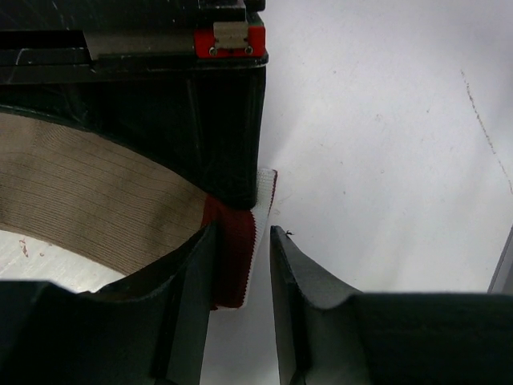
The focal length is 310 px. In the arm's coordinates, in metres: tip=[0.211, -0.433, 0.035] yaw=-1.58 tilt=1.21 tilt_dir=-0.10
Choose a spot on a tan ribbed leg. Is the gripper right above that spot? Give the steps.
Tan ribbed leg: pixel (77, 192)
Spot straight below the gripper: (241, 233)
Gap right in the picture ≈ -0.081 m
Gap up in the picture ≈ 0.020 m
Picture right, in the arm's axes = (cos(yaw), sin(yaw)) = (cos(-1.58), sin(-1.58)) = (-0.009, -1.000)
Picture up, in the arm's axes = (-sin(yaw), cos(yaw)) = (1.000, -0.009)
Move = gap right · picture right + gap up · picture up = -0.081 · (-0.009, -1.000) + 0.020 · (1.000, -0.009) = (0.021, 0.081) m
Target = tip + move = (0.211, -0.433) + (0.021, 0.081) = (0.232, -0.352) m
Length of the move = √(0.021² + 0.081²) = 0.084 m
Lined up (within 0.02 m)? 0.084 ≥ 0.02, so no
